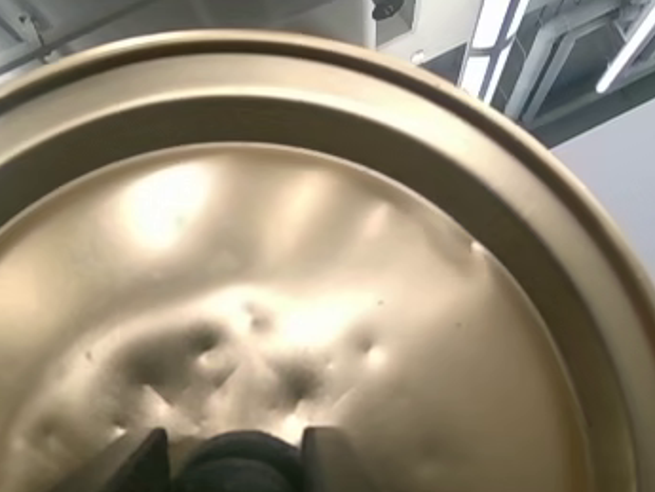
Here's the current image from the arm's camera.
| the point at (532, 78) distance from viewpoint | 430 cm |
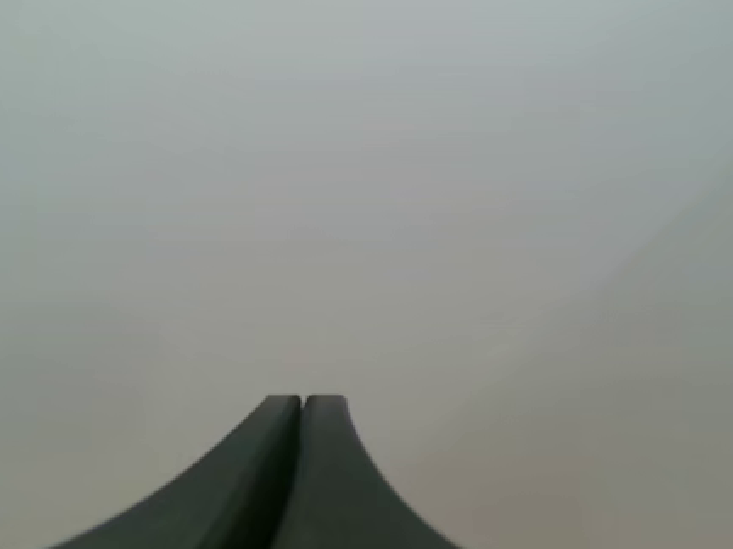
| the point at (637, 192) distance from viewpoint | 49 cm |
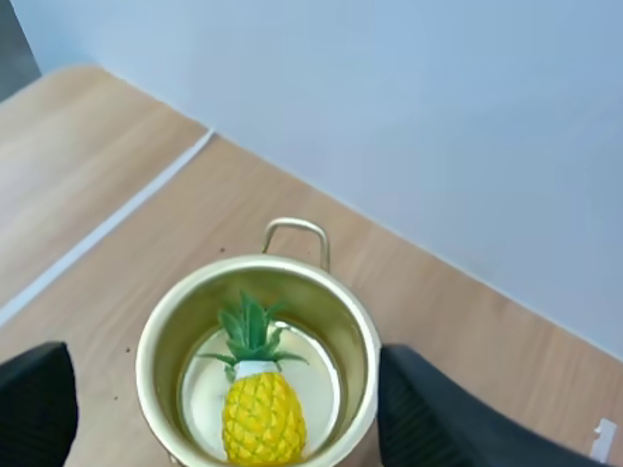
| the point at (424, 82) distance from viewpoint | 40 cm |
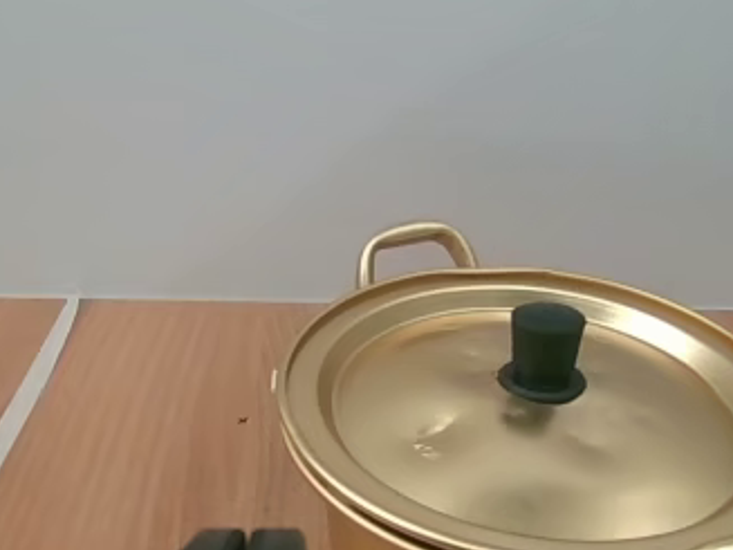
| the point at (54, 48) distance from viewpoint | 44 cm |
